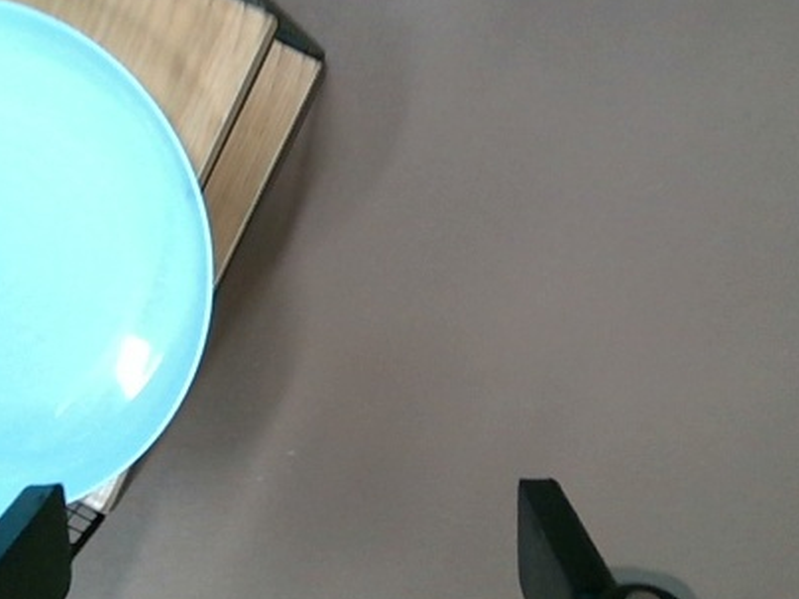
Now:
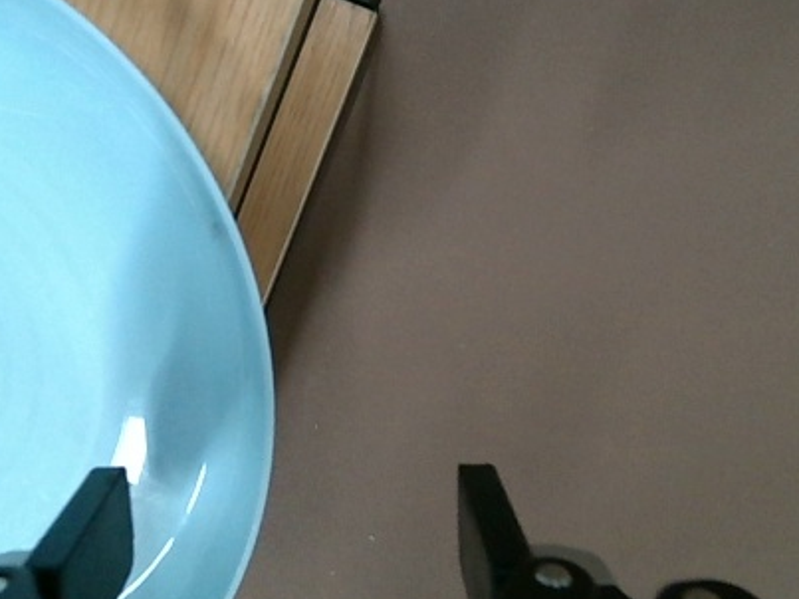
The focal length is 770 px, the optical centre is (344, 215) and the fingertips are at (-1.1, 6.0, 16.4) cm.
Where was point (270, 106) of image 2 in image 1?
[226, 127]
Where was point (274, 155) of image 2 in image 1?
[239, 158]
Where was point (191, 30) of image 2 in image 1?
[184, 78]
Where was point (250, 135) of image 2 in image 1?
[213, 144]
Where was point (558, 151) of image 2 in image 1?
[446, 172]
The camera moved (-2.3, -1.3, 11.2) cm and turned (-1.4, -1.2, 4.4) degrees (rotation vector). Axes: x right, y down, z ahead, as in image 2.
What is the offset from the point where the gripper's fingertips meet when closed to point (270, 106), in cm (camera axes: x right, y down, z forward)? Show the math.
Same point in image 1: (226, 127)
Lens distortion: small
Corrected for the turn = (226, 127) rotated by (1.4, 1.2, -4.4) degrees = (235, 117)
Shift in x = 235 - 270 = -35 px
Pixels from centre = 235 - 344 = -109 px
Depth = (focal length × move right - pixels from centre × move ahead) / shift = (770 × (-2.3) - (-109) × 11.2) / (-35) = (-1771 - (-1220.8)) / (-35) = -550.2 / (-35) = 15.7 cm
Right of the camera = (x - centre x) × depth / focal length = (270 - 344) × 15.7 / 770 = -1.5 cm
Down from the camera = (y - centre y) × depth / focal length = (106 - 215) × 15.7 / 770 = -2.2 cm
From the fingertips = (right, down, depth) - fingertips = (-1.5, -2.2, 15.7) - (-1.1, 6.0, 16.4) = (-0.4, -8.2, -0.7) cm
If I closed now, would that point be between the fingertips? no
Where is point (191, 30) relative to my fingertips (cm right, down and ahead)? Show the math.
Same point in image 1: (184, 78)
Lens distortion: small
Corrected for the turn = (184, 78) rotated by (1.4, 1.2, -4.4) degrees = (189, 71)
Shift in y = 71 - 30 = 41 px
Pixels from centre = 71 - 215 = -144 px
Depth = (focal length × move down - pixels from centre × move ahead) / shift = (770 × (-1.3) - (-144) × 11.2) / 41 = (-1001 - (-1612.8)) / 41 = 611.8 / 41 = 14.9 cm
Right of the camera = (x - centre x) × depth / focal length = (191 - 344) × 14.9 / 770 = -3.0 cm
Down from the camera = (y - centre y) × depth / focal length = (30 - 215) × 14.9 / 770 = -3.6 cm
From the fingertips = (right, down, depth) - fingertips = (-3.0, -3.6, 14.9) - (-1.1, 6.0, 16.4) = (-1.9, -9.6, -1.5) cm
If I closed now, would that point be between the fingertips? no
